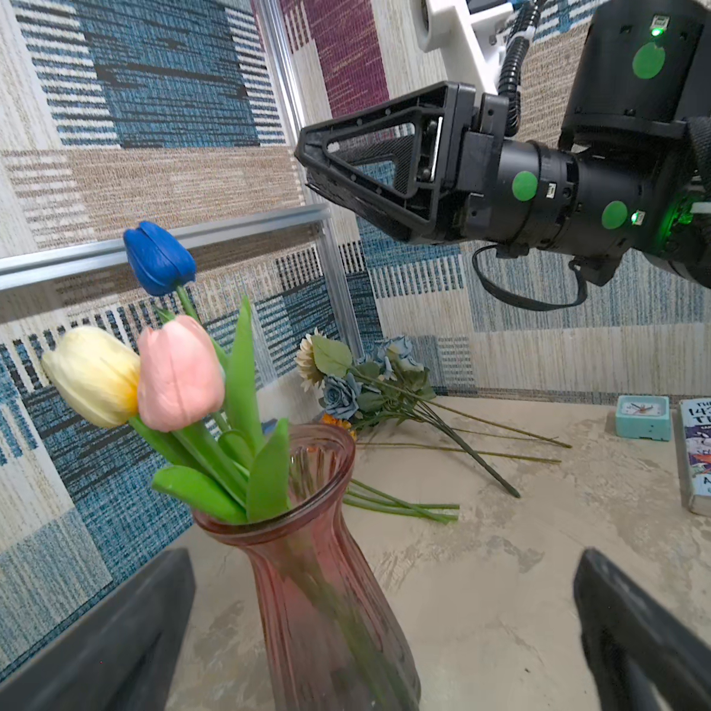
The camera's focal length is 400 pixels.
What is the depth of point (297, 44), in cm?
77.2
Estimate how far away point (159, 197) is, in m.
0.60
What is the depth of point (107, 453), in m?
0.55
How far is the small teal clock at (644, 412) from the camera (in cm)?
55.8
